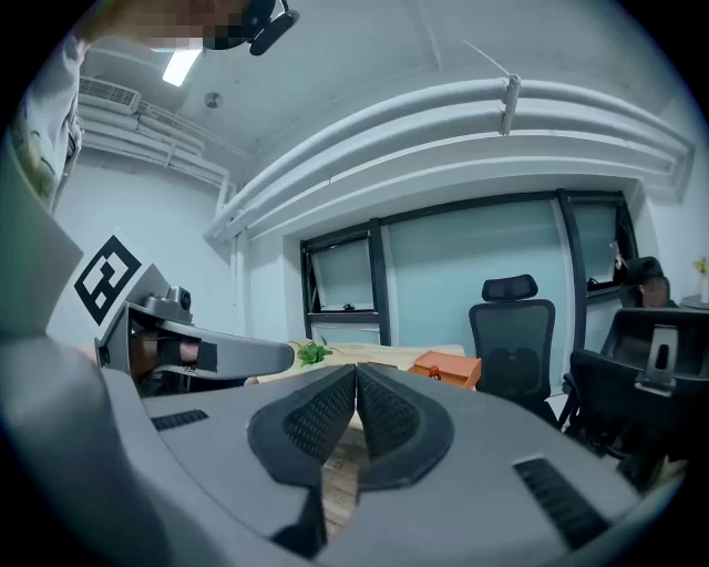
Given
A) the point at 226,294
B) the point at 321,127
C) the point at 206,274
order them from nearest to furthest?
the point at 321,127 < the point at 206,274 < the point at 226,294

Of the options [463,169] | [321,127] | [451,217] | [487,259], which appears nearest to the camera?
[463,169]

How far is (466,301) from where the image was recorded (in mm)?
1188

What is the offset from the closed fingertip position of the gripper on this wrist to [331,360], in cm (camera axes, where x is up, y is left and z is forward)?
(-41.4, 13.9, 82.2)

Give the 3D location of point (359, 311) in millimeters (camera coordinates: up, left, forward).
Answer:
(-293, -29, 1599)

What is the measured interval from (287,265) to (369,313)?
39.07 inches

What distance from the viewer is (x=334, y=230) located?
1689mm

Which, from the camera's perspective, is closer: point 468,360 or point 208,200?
point 468,360

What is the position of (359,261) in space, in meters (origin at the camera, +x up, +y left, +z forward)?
(0.200, -0.030, 1.689)

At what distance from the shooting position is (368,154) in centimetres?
91.4

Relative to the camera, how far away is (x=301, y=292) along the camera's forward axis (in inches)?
72.36

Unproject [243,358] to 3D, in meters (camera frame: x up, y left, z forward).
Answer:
(-0.057, 0.083, 0.103)

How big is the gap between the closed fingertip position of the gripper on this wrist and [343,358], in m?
0.945

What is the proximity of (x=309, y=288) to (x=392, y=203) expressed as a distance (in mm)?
1255

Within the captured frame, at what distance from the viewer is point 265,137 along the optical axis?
168.1cm

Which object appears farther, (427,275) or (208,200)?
(208,200)

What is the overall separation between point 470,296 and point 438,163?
40.63 inches

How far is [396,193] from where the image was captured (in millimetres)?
1118

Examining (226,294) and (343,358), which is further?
(226,294)

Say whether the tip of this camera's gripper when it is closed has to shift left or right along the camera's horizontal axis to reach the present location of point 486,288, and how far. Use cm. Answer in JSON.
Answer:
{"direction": "right", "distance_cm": 85.2}

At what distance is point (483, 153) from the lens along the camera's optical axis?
0.814 metres

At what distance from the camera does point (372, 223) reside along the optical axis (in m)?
1.467

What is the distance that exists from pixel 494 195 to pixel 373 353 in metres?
1.506

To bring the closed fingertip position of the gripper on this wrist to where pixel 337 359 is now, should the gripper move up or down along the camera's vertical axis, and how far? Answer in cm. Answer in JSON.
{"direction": "down", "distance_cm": 41.3}

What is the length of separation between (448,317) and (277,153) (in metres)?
2.591

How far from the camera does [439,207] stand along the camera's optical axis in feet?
4.055

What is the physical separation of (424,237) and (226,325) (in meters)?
2.490
